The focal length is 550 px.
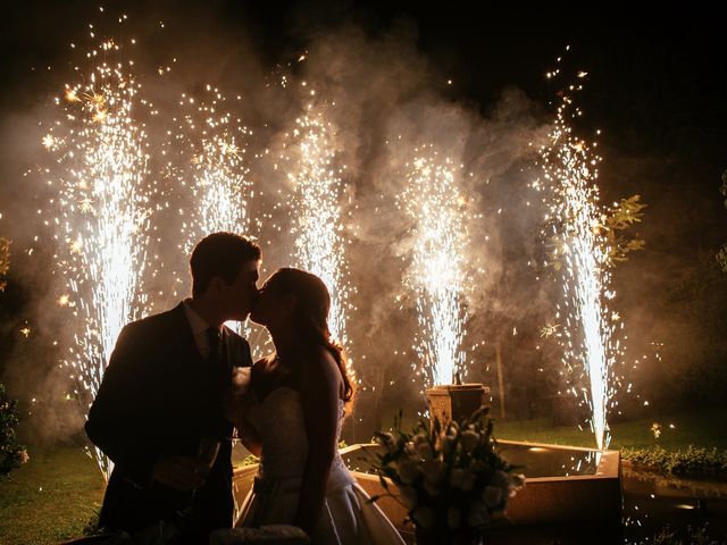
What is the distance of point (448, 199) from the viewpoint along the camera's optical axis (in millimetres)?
16547

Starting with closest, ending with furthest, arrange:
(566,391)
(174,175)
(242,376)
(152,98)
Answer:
(242,376)
(152,98)
(174,175)
(566,391)

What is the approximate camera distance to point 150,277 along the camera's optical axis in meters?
20.5

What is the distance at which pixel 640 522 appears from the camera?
7656 millimetres

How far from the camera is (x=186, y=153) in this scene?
16.0m

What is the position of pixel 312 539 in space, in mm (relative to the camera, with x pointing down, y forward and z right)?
(1552, 3203, -293)

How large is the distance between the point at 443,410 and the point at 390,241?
486 inches

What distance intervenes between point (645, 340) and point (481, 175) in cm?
846

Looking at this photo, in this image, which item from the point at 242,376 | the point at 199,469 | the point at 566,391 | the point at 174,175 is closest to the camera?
the point at 199,469

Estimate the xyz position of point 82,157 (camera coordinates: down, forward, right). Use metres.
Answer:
(-2.81, 13.48, -6.86)

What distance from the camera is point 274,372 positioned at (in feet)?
12.0

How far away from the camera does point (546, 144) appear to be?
64.0ft

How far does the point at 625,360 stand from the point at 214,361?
20.7 meters

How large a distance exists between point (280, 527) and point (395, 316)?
22.5 m

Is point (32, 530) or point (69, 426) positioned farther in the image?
point (69, 426)

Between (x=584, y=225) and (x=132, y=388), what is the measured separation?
630 inches

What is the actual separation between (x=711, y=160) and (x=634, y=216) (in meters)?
3.78

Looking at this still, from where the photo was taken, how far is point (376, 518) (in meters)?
3.49

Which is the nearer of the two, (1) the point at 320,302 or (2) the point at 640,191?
(1) the point at 320,302

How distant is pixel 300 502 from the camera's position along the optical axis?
9.87 feet

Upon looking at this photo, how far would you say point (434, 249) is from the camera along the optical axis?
16.7m

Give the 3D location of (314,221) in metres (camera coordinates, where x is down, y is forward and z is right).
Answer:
(-1.59, 17.33, -1.55)

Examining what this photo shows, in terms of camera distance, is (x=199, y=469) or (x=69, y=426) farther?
(x=69, y=426)
